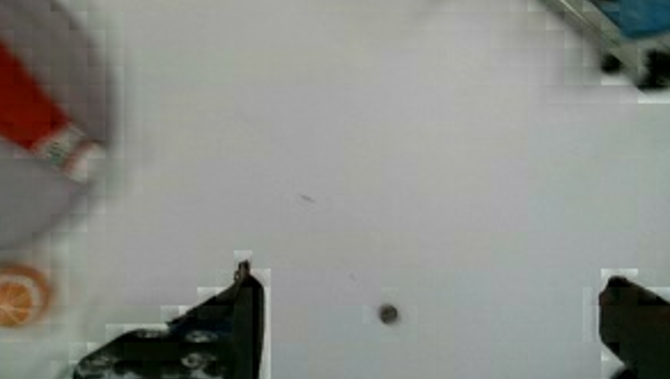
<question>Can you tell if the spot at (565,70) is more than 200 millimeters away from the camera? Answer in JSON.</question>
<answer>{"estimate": true}</answer>
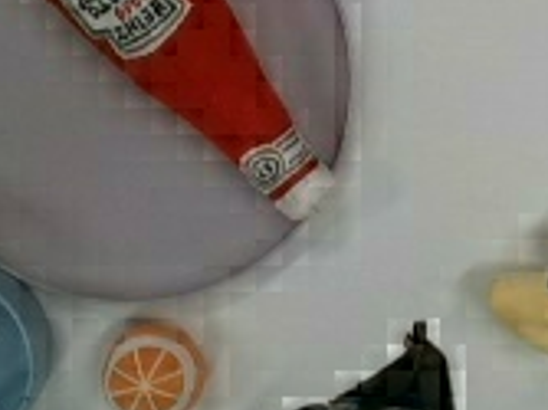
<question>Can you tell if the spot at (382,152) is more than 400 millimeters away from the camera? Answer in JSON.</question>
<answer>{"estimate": true}</answer>
